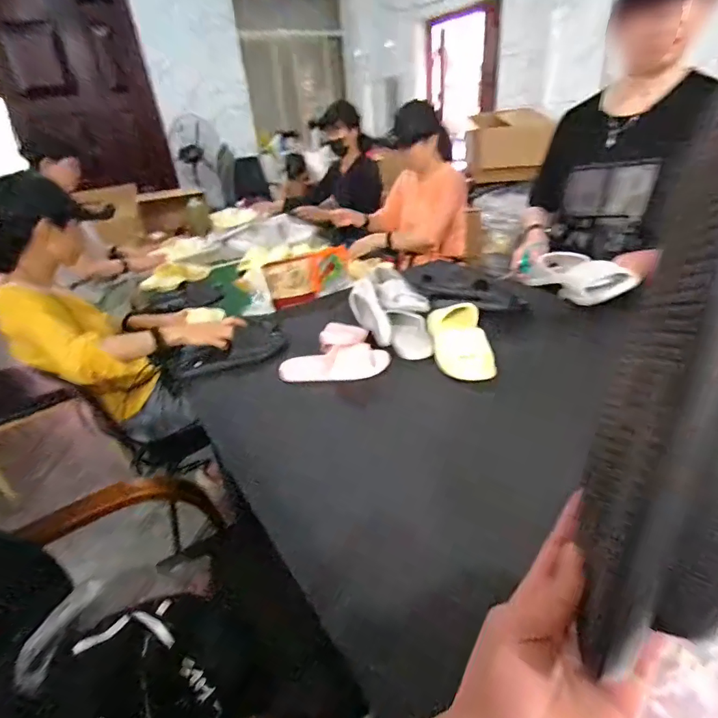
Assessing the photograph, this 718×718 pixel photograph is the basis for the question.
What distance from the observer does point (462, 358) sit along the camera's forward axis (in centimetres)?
94.1

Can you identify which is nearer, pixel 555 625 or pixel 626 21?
pixel 555 625

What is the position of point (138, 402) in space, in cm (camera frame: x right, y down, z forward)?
(-63.5, 12.6, 123.2)

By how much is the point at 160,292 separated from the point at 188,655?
1.399 metres

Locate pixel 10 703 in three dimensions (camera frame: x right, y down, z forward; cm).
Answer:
(-46.4, 45.9, 57.1)

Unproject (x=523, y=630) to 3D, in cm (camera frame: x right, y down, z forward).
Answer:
(8.5, 14.0, 22.1)

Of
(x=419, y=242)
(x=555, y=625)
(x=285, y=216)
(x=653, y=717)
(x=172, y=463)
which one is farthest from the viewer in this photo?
(x=285, y=216)

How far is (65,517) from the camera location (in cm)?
83.0

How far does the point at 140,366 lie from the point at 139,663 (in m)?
0.613

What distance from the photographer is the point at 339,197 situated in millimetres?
2703

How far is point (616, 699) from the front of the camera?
20.4cm

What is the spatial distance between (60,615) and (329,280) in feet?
3.535

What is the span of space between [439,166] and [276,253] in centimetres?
77.9

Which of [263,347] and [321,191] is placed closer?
[263,347]

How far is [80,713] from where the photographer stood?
0.619 metres

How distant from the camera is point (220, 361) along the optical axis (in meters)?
1.034

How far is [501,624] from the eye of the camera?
0.227m

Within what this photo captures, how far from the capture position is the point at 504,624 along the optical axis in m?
0.226

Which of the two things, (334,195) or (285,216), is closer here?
(285,216)

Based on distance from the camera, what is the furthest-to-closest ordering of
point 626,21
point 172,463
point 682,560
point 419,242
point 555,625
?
1. point 419,242
2. point 172,463
3. point 626,21
4. point 555,625
5. point 682,560

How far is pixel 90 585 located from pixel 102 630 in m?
0.075

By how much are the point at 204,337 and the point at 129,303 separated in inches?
35.76

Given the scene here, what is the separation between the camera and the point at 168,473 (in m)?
1.385
